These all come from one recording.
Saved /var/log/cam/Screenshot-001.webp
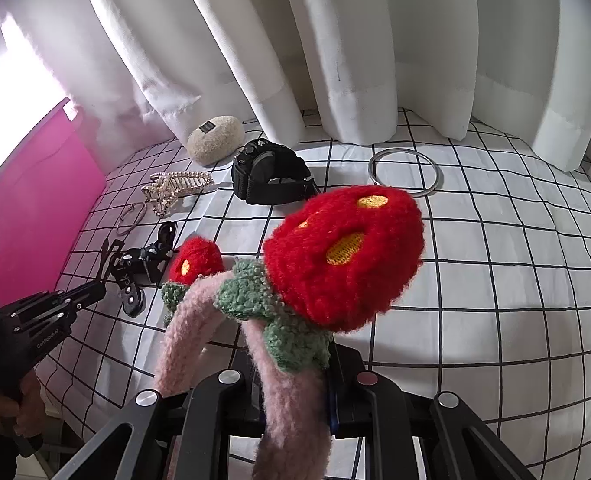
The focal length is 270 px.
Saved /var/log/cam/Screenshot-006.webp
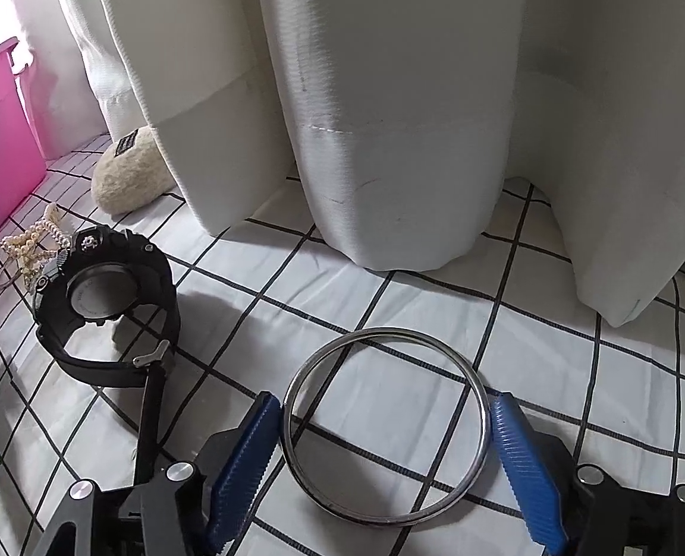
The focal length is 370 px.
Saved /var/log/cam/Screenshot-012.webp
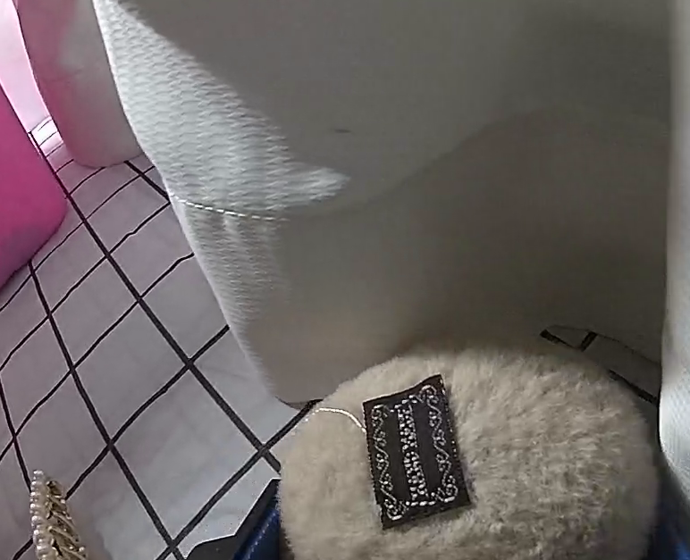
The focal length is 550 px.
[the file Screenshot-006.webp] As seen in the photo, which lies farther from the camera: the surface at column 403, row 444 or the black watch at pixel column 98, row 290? the black watch at pixel column 98, row 290
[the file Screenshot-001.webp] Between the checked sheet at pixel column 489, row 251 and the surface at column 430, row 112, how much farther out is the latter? about 96 mm
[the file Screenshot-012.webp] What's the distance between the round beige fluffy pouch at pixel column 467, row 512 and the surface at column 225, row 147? about 76 mm
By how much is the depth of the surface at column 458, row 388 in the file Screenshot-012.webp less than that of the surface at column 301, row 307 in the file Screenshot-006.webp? 62 mm
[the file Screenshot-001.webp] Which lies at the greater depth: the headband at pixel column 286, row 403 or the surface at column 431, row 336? the surface at column 431, row 336
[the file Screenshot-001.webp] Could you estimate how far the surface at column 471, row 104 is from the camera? about 221 mm
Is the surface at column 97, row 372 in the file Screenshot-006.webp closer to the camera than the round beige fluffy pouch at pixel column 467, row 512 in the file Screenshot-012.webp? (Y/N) N
